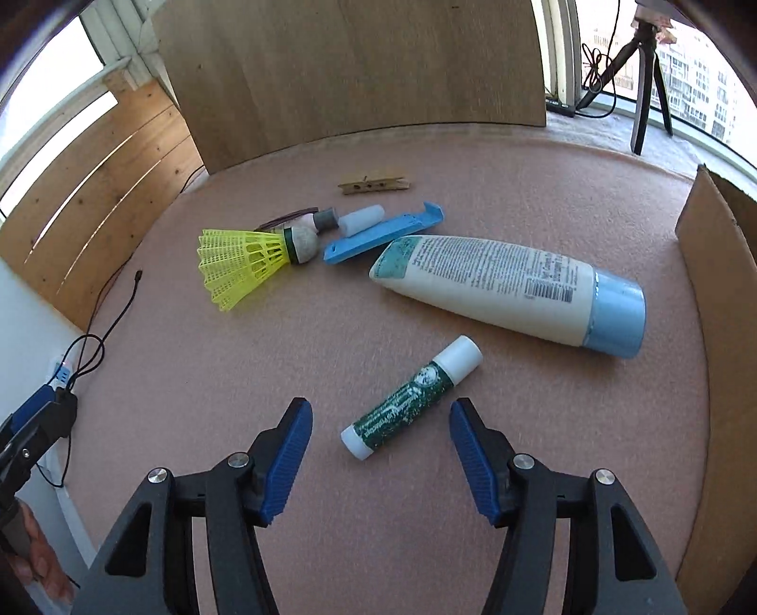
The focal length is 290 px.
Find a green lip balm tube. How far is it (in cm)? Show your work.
Position in the image: (409, 398)
Edge pixels: (402, 384), (423, 411)
Span in pixels = sqrt((423 - 402)^2 + (411 - 384)^2) = 34 px
Real span: about 1.4 cm
Depth = focal length * real span / span in pixels = 290 * 1.4 / 34 = 11.9 cm
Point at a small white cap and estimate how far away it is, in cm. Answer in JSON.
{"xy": [362, 219], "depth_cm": 18.6}
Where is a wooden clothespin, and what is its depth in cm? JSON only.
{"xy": [374, 183], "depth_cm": 21.6}
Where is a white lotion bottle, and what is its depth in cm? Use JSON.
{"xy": [506, 289], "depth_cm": 11.9}
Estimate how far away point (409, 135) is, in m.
0.27
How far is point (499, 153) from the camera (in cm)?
21.5
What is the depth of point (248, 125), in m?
0.34
